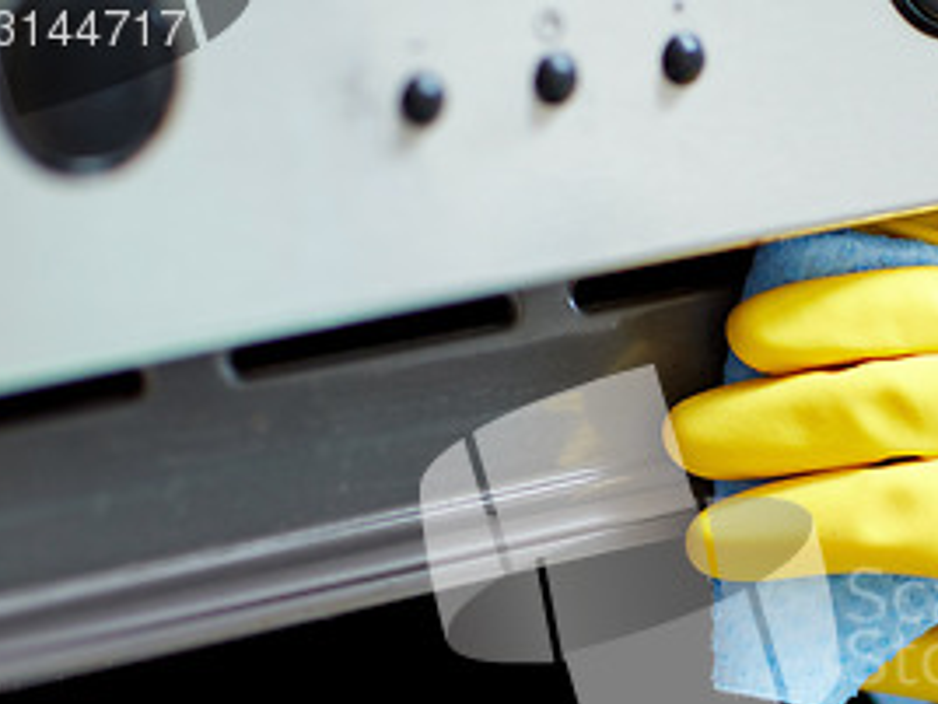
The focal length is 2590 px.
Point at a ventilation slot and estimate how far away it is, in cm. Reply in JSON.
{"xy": [376, 337], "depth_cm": 77.1}
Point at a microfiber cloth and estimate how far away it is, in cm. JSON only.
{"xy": [852, 600], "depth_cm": 76.8}
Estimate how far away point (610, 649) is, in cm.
80.3
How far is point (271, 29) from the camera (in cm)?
67.2
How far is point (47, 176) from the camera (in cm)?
65.9
